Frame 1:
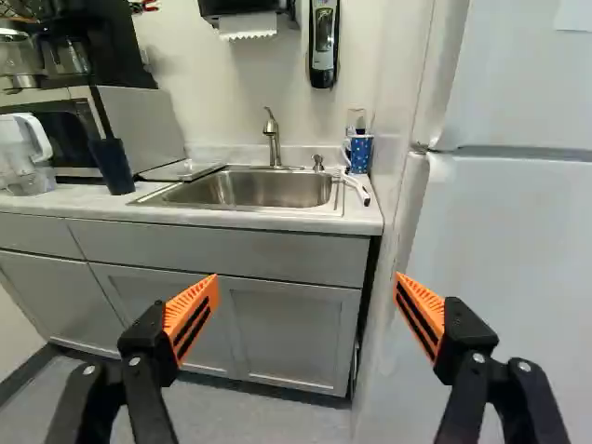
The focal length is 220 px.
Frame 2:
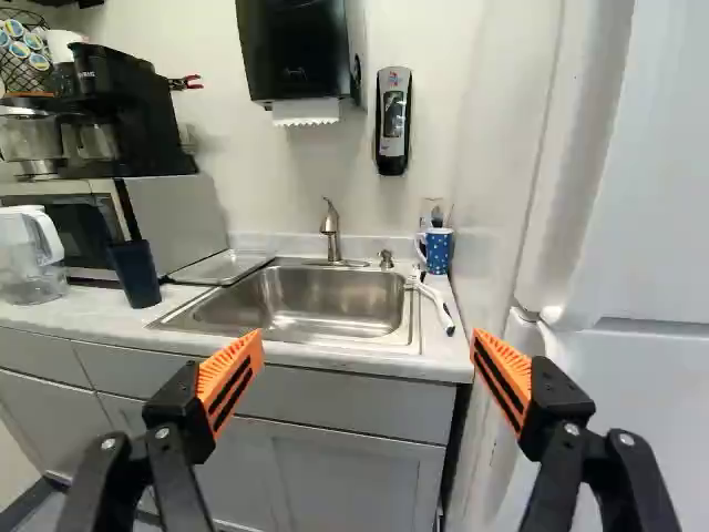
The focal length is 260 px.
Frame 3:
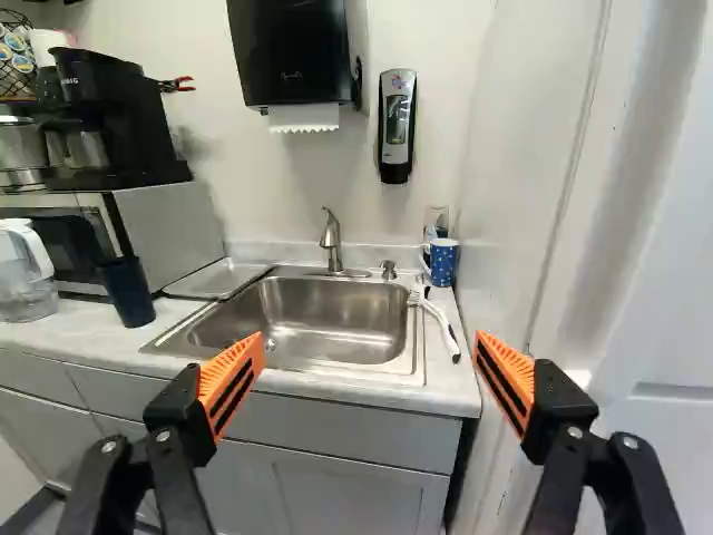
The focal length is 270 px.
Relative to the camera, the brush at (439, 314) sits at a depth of 65.5 centimeters.
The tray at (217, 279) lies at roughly 92.1 centimeters from the camera.
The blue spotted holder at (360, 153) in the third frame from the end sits 85.1 centimeters from the camera.
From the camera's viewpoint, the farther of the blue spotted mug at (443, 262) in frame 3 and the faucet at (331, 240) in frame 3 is the faucet.
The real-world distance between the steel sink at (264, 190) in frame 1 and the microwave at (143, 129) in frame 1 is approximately 51.3 centimeters.
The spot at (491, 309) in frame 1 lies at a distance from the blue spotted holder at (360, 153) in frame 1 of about 64.6 centimeters.
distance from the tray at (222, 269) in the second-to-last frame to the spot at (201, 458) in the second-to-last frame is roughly 93.2 centimeters
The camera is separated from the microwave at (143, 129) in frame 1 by 88.4 centimeters.
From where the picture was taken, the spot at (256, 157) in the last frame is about 94.2 centimeters away.
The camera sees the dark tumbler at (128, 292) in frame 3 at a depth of 61.8 centimeters.
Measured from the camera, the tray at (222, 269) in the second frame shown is 93.4 centimeters away.
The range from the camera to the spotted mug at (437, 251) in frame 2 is 83.2 centimeters.
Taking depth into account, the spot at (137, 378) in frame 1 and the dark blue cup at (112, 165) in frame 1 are 80.0 centimeters apart.
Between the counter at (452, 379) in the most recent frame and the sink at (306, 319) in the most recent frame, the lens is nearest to the counter.
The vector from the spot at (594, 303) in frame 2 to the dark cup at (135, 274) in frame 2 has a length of 87.0 centimeters.
